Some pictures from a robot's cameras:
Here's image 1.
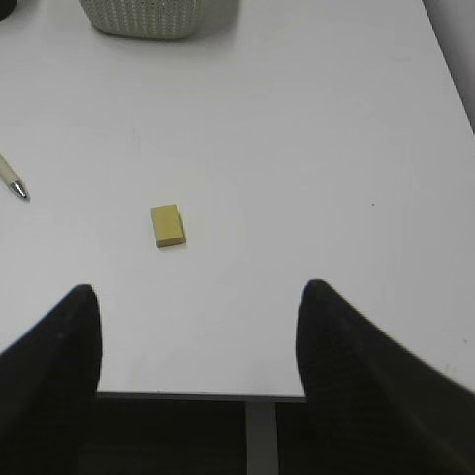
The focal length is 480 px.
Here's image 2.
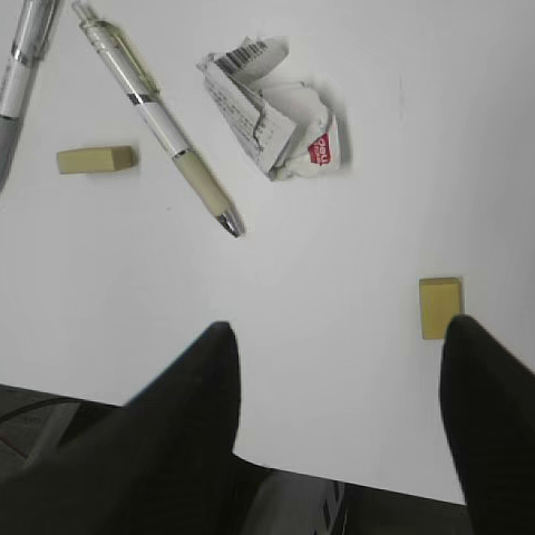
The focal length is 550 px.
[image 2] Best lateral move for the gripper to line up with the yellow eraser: right.
